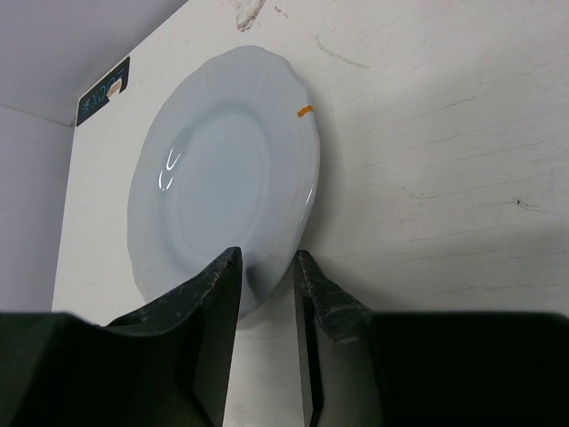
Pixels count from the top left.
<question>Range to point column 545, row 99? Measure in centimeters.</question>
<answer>11.2 cm</answer>
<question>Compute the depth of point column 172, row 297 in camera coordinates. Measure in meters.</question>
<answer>0.091 m</answer>
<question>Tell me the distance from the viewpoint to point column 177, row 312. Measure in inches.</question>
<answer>3.2 in</answer>
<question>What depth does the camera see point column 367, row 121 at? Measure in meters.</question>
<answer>0.151 m</answer>
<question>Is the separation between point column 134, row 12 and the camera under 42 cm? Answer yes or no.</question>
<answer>yes</answer>
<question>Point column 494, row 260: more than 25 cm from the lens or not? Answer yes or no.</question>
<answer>no</answer>
